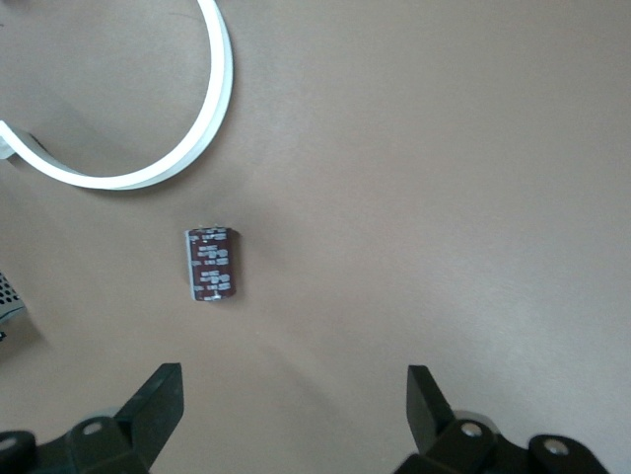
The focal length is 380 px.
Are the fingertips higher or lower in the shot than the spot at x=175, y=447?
Higher
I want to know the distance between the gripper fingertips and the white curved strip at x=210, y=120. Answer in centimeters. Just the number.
17.1
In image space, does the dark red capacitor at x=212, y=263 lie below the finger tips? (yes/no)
No
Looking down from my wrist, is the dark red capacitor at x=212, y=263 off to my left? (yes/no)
Yes
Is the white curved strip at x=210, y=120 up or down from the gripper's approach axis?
up
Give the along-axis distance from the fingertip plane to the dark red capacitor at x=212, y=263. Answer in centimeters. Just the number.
8.4
